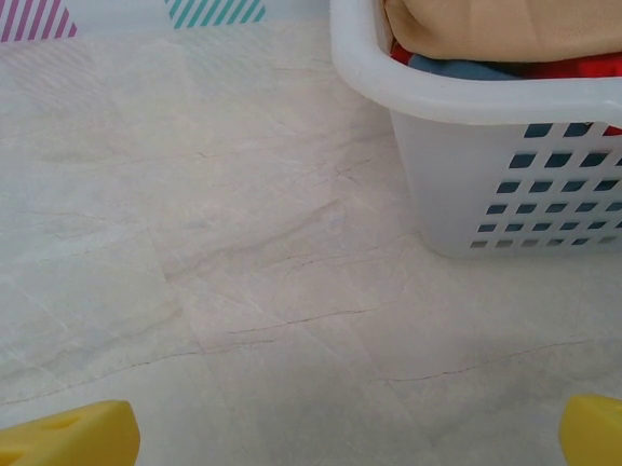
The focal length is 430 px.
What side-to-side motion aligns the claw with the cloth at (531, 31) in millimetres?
right by 61
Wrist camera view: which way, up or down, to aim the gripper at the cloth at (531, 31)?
up
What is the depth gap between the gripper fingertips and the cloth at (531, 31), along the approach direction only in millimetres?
91
